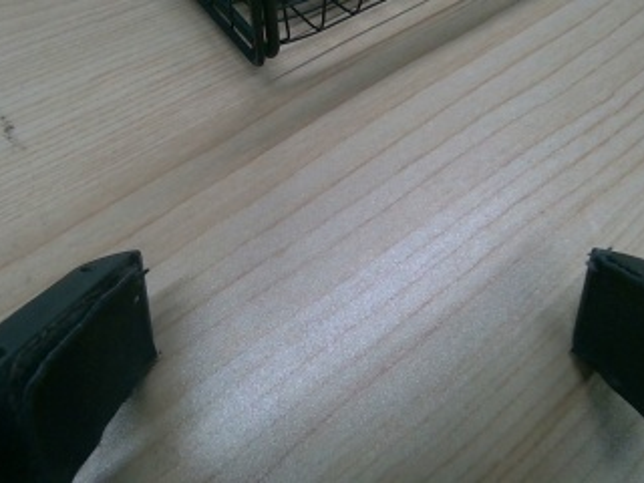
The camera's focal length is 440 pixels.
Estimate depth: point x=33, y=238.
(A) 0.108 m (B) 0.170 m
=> (A) 0.108 m
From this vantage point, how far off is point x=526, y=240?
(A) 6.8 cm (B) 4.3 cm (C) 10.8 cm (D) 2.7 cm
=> (C) 10.8 cm
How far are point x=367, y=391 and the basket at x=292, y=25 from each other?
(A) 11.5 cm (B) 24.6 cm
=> (A) 11.5 cm
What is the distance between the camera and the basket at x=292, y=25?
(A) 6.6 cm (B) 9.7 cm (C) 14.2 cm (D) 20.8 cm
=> (C) 14.2 cm
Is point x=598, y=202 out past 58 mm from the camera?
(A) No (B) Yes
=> (B) Yes
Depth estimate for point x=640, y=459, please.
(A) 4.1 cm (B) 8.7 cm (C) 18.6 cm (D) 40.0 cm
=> (B) 8.7 cm
